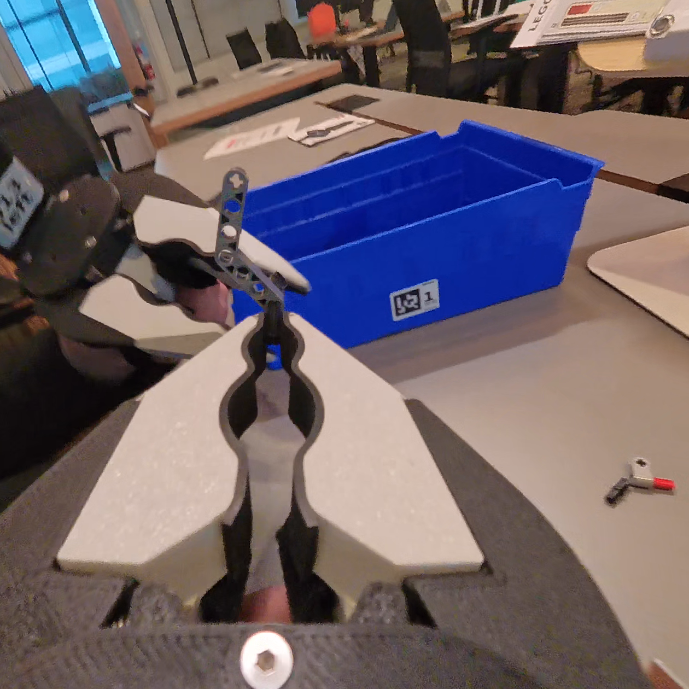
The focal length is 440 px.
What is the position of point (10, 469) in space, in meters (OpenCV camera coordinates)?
(-0.292, 0.108, 0.335)

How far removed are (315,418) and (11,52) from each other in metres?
6.405

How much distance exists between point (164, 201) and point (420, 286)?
8.86 inches

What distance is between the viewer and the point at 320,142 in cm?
107.2

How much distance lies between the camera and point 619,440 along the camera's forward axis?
0.951ft

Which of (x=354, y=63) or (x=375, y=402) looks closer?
(x=375, y=402)

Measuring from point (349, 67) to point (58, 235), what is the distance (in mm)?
5624

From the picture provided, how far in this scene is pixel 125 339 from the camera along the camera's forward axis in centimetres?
19.0

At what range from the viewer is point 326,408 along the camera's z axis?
9.3 cm

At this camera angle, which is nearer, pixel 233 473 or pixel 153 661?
pixel 153 661

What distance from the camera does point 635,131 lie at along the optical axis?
2.183ft

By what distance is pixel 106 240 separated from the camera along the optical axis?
0.694 ft

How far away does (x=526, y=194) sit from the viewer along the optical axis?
348 millimetres

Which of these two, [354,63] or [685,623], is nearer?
[685,623]

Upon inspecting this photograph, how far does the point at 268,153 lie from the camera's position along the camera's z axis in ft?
3.624

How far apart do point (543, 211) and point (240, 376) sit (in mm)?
330

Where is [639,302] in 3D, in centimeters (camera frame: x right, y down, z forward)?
(21.7, -3.1, 38.1)
